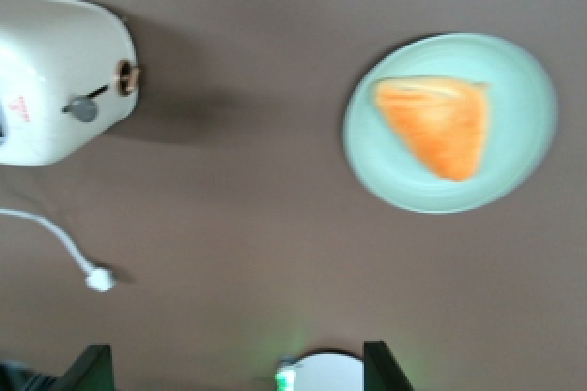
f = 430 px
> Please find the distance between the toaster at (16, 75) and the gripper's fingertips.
31.4 centimeters.
